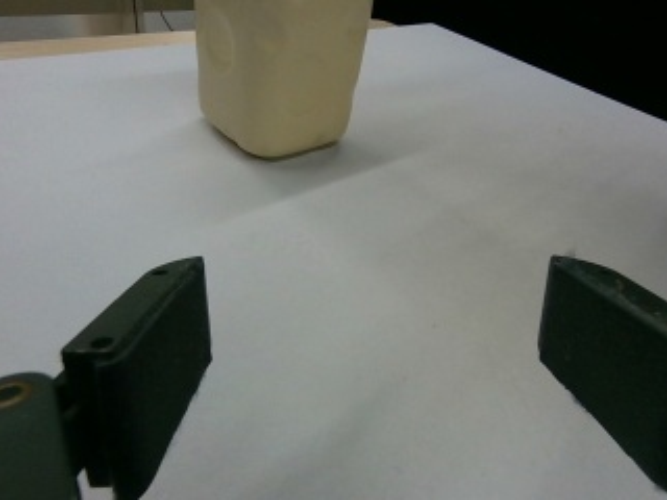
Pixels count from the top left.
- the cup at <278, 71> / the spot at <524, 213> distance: 17.8 cm
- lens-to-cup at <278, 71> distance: 24.2 cm
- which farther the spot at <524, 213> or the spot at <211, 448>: The spot at <524, 213>
